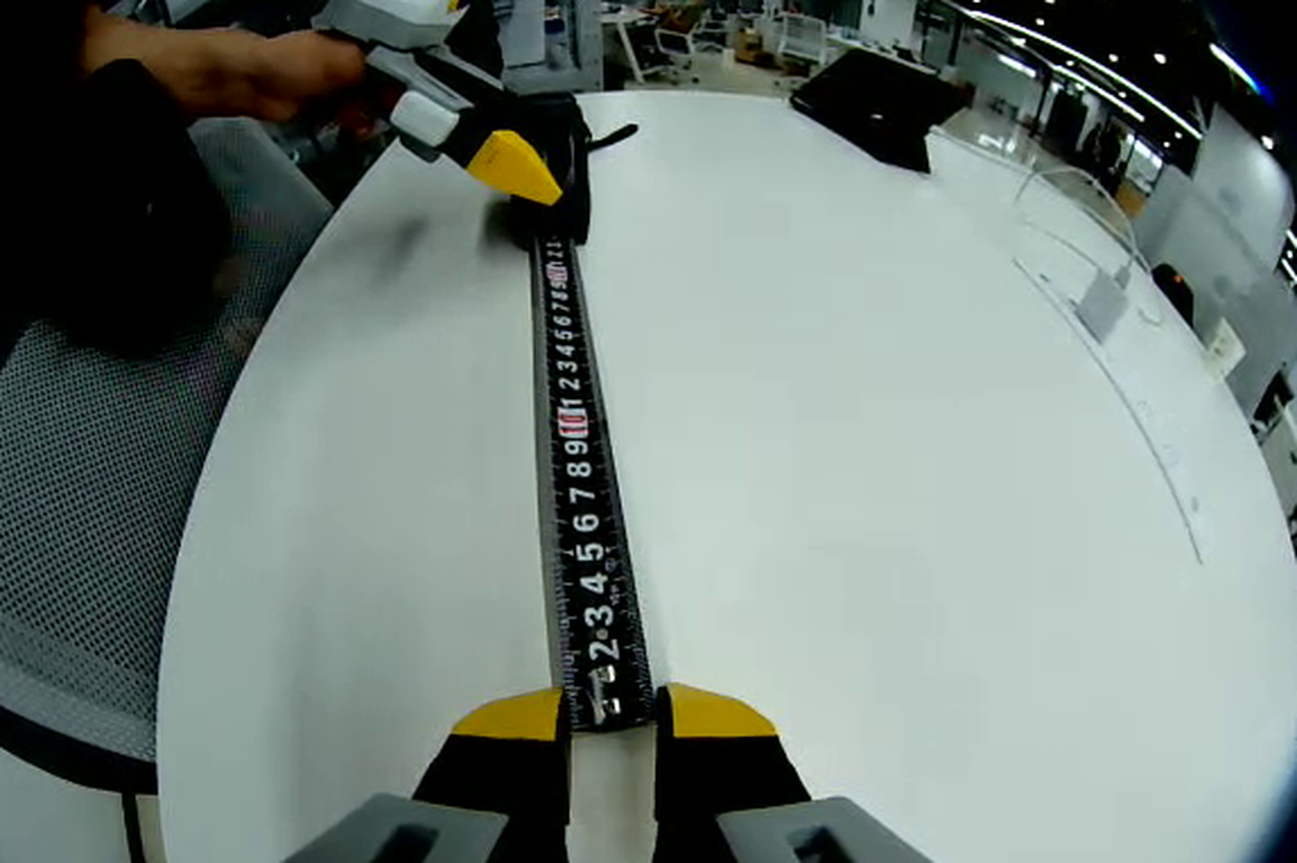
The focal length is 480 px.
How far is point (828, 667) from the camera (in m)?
0.130
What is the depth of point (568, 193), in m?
0.231
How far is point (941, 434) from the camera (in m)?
0.180
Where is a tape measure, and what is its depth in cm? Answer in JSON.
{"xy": [606, 685], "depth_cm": 11.1}
